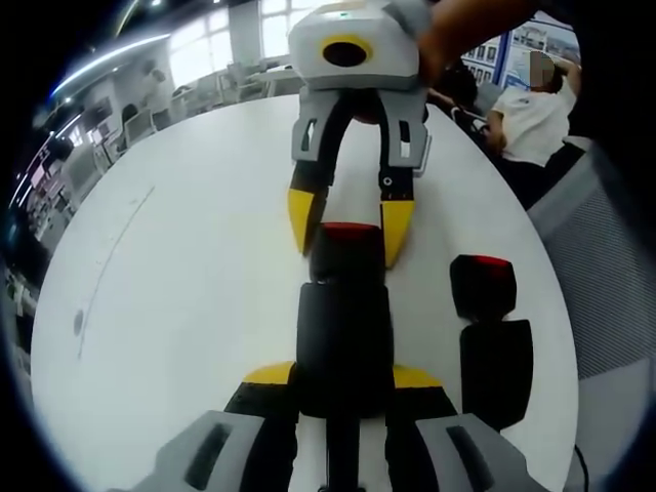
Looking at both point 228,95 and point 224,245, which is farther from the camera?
point 228,95

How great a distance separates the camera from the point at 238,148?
0.290 meters

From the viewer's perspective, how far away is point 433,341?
0.426 feet

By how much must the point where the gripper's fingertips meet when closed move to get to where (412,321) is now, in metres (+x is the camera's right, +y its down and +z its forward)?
(0.047, -0.019, 0.023)

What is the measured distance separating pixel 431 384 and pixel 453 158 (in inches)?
12.49

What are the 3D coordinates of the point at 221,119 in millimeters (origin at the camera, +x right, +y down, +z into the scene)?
(-306, -380, 418)

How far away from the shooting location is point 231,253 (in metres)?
0.170

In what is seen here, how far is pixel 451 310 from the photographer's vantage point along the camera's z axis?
142mm

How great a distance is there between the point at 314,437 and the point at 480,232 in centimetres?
22.5

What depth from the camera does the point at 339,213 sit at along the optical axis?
0.641 feet

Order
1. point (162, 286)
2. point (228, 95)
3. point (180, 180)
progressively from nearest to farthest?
point (162, 286), point (180, 180), point (228, 95)

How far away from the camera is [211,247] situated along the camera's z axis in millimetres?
175

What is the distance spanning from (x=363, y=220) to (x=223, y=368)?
0.534 feet

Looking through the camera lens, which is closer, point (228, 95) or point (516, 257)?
point (516, 257)

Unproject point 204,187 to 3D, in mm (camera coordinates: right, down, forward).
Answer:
(-174, -100, 231)

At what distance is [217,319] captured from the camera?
13.8 centimetres

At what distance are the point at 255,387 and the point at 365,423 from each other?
6.9 cm

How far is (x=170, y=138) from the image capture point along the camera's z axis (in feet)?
1.319

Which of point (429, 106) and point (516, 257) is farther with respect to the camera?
point (429, 106)

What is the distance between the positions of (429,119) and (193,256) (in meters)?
0.512

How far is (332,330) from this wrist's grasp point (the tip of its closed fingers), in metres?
0.030

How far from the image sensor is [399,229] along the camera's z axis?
0.138 metres

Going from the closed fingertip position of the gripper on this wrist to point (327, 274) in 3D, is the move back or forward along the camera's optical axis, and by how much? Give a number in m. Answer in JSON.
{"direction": "forward", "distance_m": 0.020}

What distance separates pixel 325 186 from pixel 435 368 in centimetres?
14.8

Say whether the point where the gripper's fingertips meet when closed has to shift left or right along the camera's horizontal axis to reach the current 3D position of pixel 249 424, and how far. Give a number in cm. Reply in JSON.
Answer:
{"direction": "left", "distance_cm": 3.3}

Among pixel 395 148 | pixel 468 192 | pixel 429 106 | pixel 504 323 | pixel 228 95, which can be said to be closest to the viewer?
pixel 504 323

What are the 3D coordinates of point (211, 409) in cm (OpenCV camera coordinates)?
(-8.3, 9.6, 10.1)
